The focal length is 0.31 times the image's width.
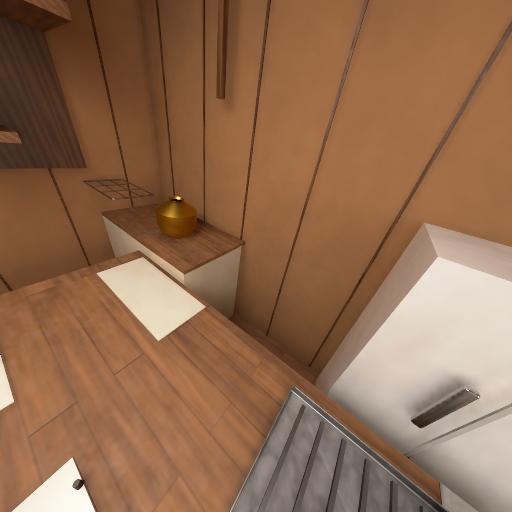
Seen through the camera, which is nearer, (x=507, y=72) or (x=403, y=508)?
(x=403, y=508)

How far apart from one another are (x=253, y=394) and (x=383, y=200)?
3.731ft

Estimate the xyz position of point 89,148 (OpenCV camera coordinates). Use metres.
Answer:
(-1.396, -0.901, 1.525)

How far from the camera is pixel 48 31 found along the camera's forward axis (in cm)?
115.7

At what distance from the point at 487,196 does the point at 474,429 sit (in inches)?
35.16

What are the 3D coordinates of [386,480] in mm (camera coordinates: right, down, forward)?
(445, 766, 620)

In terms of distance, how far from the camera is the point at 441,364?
63.5 centimetres

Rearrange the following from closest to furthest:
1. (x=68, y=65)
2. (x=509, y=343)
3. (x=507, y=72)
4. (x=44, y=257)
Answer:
(x=509, y=343), (x=507, y=72), (x=68, y=65), (x=44, y=257)

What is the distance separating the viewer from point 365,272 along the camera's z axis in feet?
3.747

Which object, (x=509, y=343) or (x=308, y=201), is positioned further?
(x=308, y=201)

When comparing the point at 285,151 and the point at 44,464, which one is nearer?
the point at 44,464

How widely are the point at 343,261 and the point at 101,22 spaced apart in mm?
2409

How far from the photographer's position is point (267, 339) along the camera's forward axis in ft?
6.374

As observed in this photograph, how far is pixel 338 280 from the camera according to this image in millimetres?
1274

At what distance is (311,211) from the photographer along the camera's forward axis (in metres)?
1.210

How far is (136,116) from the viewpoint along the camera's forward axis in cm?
168.4

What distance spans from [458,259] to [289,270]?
3.311 ft

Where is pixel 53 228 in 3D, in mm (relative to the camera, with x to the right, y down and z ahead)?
(-1729, -235, 1553)

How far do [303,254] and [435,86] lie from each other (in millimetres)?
992

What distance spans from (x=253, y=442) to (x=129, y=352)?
0.647 m

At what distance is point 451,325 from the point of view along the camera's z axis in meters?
0.578

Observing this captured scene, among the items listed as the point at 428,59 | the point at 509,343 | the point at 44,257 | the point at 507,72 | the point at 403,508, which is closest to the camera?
the point at 509,343

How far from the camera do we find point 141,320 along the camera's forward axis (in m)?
0.981
